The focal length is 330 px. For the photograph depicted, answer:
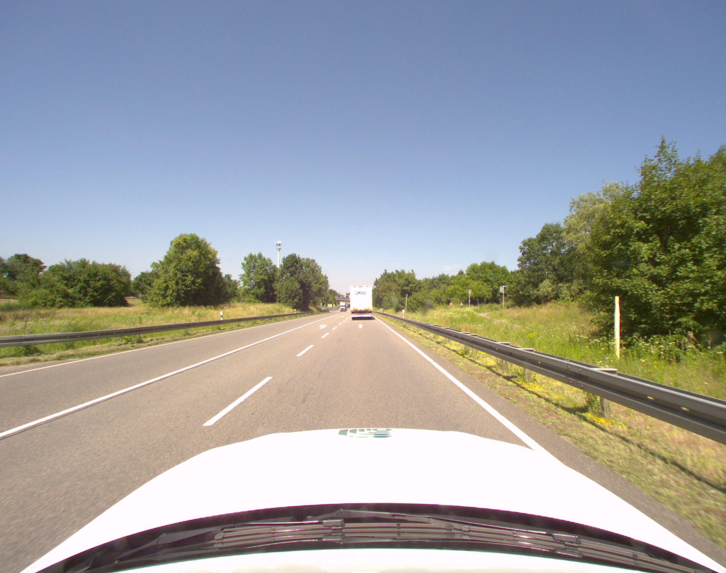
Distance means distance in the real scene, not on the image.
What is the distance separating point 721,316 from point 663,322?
1.12 meters

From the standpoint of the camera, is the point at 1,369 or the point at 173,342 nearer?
the point at 1,369

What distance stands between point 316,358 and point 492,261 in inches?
2346

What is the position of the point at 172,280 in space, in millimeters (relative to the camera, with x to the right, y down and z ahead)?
(-24066, -640, 40858)

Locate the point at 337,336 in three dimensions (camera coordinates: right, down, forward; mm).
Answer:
(-1371, 2600, 16776)

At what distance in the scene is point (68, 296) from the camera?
189 feet

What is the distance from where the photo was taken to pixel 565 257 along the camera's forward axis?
135 ft

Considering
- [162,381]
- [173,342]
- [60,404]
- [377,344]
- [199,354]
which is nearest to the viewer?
[60,404]

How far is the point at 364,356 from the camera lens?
9.85m

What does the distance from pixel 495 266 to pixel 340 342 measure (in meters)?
54.7

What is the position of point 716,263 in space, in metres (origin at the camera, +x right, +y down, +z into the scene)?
(8.37, -0.52, 7.87)

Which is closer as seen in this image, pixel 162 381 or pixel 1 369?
pixel 162 381

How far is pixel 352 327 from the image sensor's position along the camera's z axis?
78.0 ft

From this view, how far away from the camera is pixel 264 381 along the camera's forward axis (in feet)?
21.5

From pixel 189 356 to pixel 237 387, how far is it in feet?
17.3

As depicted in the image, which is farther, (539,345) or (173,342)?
(173,342)

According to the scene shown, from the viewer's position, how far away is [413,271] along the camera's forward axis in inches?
2234

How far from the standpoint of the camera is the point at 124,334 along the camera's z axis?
12.7m

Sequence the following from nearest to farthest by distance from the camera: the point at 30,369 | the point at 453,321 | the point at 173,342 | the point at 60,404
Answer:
the point at 60,404 → the point at 30,369 → the point at 173,342 → the point at 453,321

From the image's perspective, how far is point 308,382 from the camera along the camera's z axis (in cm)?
653

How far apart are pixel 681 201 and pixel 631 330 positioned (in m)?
3.50

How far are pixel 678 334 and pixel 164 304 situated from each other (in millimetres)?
45699

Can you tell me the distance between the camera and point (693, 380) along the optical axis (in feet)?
18.9
